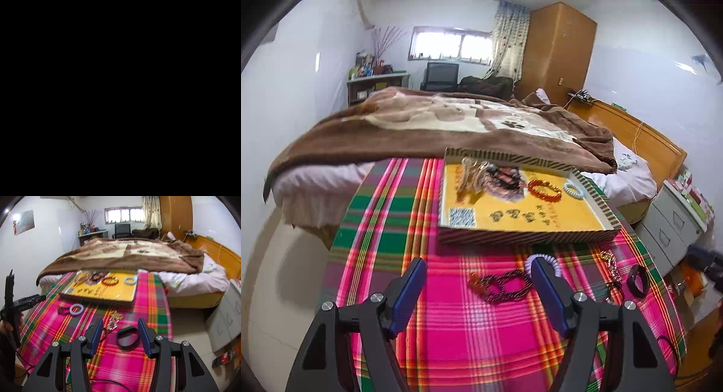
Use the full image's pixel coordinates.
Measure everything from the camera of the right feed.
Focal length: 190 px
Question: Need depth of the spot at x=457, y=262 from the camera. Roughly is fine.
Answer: 0.22 m

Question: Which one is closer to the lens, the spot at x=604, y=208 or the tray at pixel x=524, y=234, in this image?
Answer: the tray at pixel x=524, y=234

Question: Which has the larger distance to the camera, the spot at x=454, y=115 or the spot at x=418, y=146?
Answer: the spot at x=454, y=115

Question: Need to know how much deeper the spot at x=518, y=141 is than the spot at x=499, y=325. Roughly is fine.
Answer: 0.57 m

